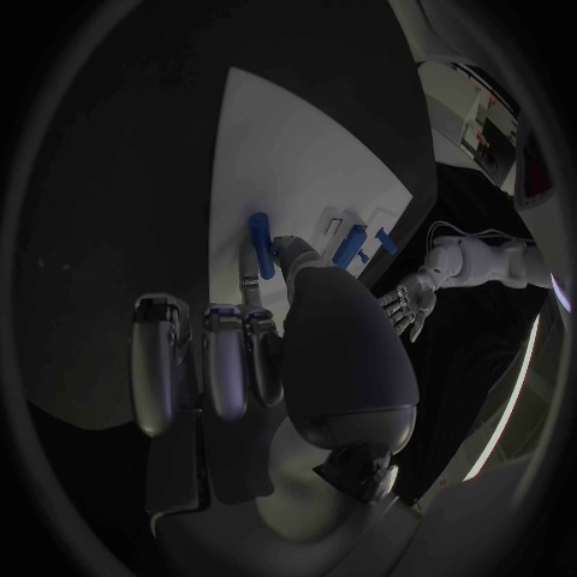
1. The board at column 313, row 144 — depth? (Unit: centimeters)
9.6
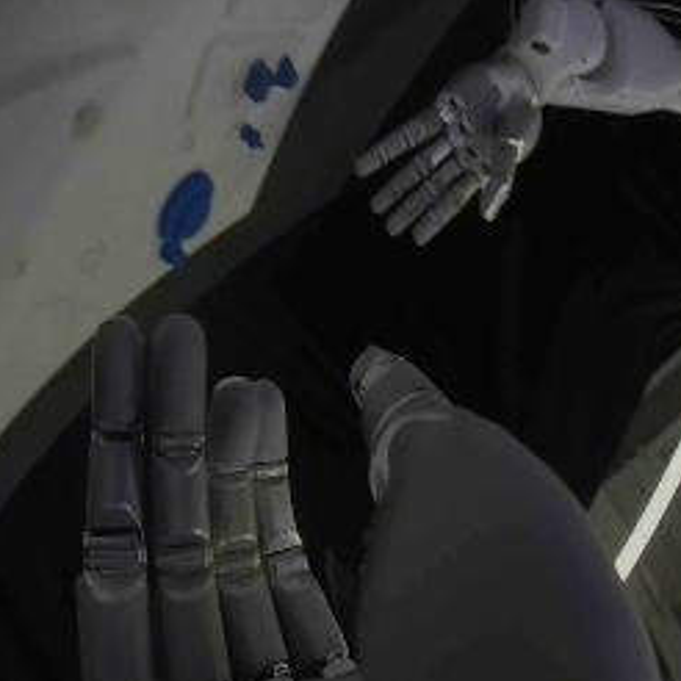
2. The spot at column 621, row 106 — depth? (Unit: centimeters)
32.9
